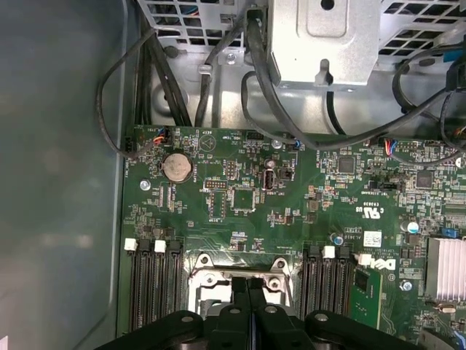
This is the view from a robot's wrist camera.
[INFO] pixel of the green motherboard: (x=240, y=197)
[INFO] the round coin battery measured width: 2.2 cm.
